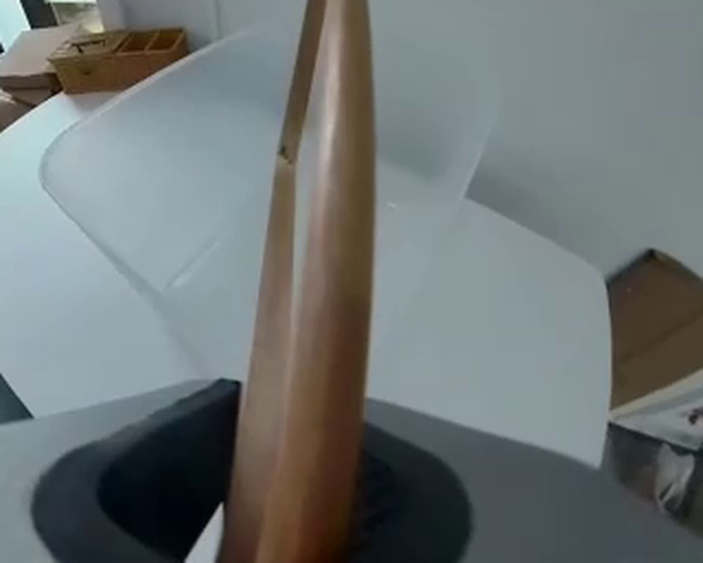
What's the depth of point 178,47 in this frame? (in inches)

I'd say 19.6 inches.

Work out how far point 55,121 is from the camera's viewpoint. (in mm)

Maybe 450 millimeters.

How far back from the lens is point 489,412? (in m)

Roughly 0.406 meters from the viewpoint.

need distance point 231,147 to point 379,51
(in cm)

That's roughly 31.2 centimeters.

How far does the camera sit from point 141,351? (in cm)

Close to 33.7 centimeters.

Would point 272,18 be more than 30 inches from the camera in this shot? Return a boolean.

False

